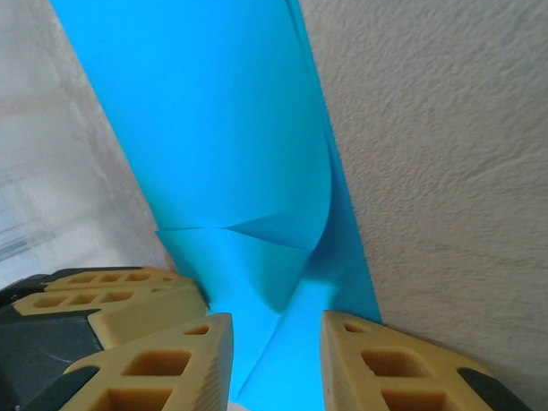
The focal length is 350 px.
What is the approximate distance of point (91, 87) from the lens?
0.466 feet

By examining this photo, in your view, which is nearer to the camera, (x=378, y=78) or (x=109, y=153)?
(x=378, y=78)

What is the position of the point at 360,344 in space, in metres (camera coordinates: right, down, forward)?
(0.018, 0.029, 0.073)

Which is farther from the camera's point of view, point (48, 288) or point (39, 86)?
point (39, 86)

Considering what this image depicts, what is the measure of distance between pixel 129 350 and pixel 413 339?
0.059m

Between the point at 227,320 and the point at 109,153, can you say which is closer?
the point at 227,320

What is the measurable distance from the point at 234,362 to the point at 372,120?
0.125 m

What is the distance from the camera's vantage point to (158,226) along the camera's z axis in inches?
5.99

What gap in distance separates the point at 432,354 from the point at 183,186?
8.9cm

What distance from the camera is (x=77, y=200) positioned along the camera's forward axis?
22.8 cm

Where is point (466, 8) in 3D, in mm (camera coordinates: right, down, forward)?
(26, -27, 47)

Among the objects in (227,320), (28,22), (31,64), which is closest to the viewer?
(227,320)

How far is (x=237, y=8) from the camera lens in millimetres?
73

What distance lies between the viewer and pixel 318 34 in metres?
0.063

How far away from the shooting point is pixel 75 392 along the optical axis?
5.8 cm

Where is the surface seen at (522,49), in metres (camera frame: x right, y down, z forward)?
(0.032, -0.020, 0.044)

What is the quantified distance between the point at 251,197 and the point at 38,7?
0.133m

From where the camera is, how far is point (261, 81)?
0.254 ft

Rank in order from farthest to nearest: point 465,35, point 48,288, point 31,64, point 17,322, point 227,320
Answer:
1. point 31,64
2. point 48,288
3. point 17,322
4. point 227,320
5. point 465,35

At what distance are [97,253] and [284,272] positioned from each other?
197 mm

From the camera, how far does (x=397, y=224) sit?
68 millimetres

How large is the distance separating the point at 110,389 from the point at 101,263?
0.714ft

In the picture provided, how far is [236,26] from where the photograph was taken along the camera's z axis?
76 millimetres
